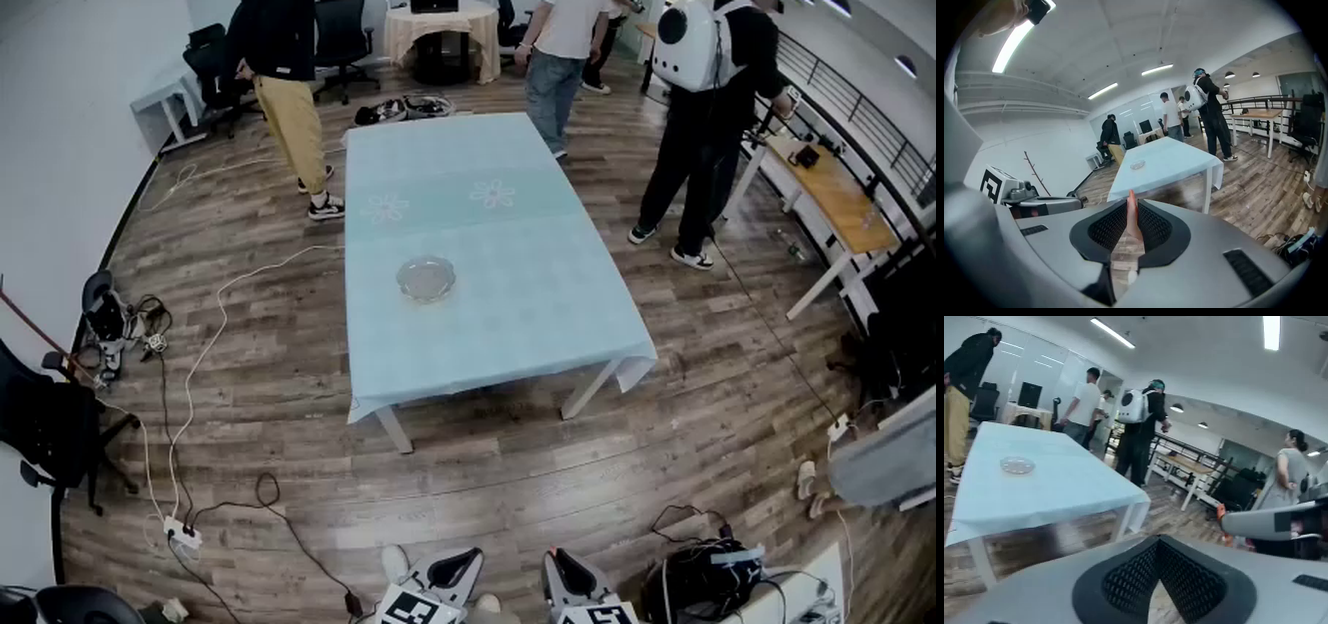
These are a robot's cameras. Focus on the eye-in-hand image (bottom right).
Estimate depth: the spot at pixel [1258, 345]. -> 74.5 in
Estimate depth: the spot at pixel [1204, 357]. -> 110.6 in
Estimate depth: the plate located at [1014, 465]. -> 22.9 in
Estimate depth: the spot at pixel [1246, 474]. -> 92.7 in
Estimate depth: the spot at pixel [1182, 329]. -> 104.0 in
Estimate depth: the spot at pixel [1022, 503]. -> 16.6 in
